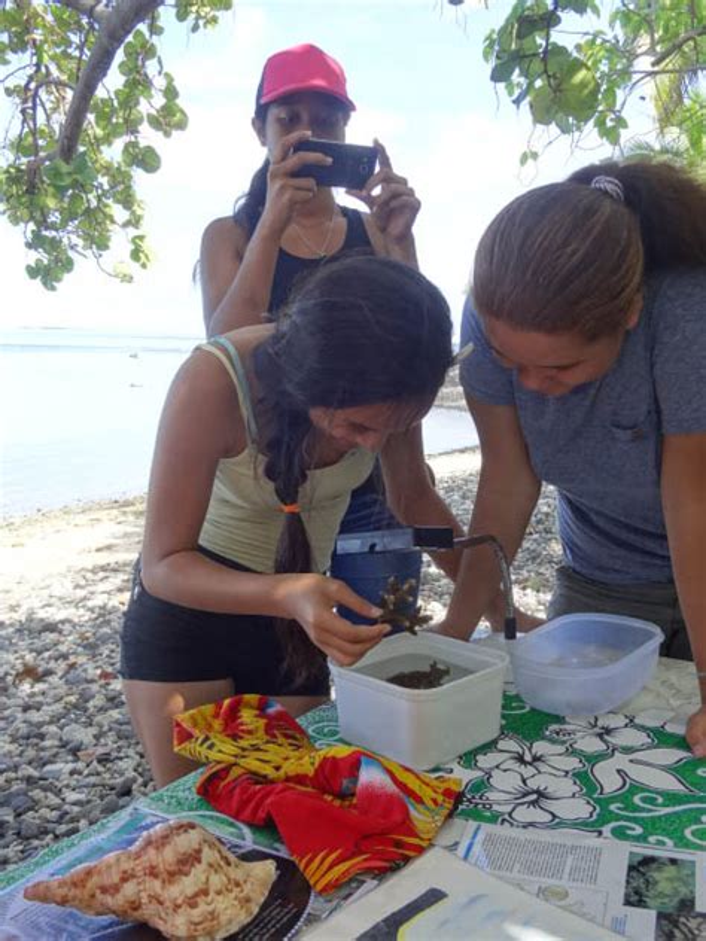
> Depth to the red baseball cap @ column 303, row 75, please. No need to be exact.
I'd estimate 2.5 metres.
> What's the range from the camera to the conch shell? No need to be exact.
The conch shell sits about 1.5 metres away.
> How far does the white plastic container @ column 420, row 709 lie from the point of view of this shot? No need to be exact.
Roughly 1.8 metres from the viewpoint.
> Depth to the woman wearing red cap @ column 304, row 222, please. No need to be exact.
I'd say 2.5 metres.
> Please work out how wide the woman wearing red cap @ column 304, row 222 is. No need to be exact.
Something like 0.4 metres.
